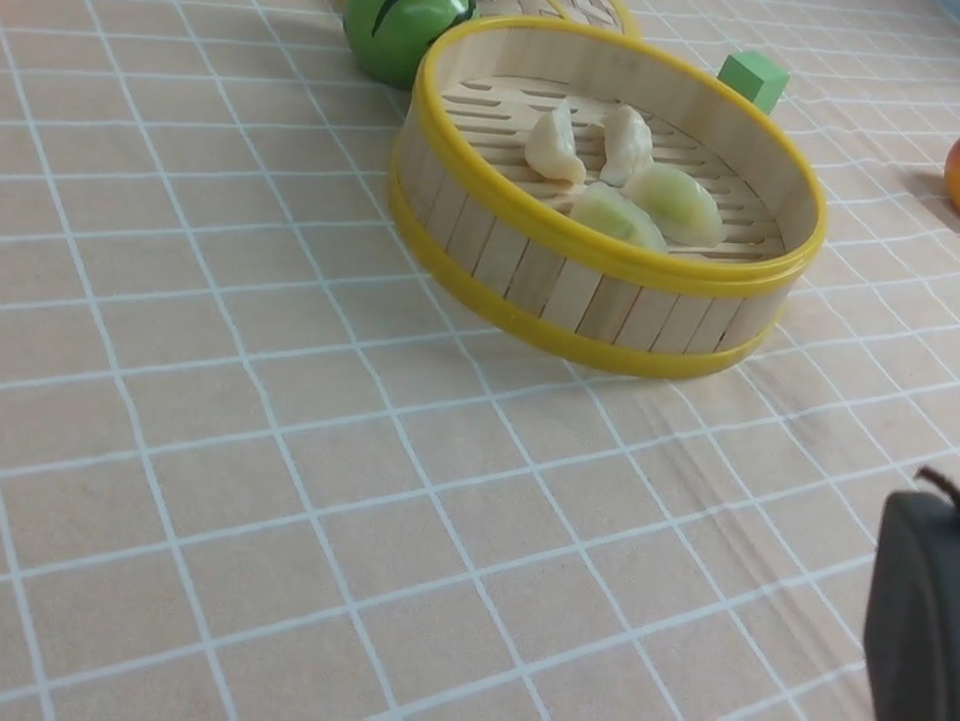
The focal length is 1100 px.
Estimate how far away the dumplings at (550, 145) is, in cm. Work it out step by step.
Physical size ≈ 3.8 cm
Edge pixels: (542, 114), (559, 181)
Size in the image = √((559 - 542)² + (181 - 114)²) = 69 px
Distance from the camera = focal length × physical size / size in the image = 1100 × 3.8 / 69 = 60.6 cm
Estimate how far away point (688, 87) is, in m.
0.639
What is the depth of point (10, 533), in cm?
36.2
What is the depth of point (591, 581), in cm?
43.9
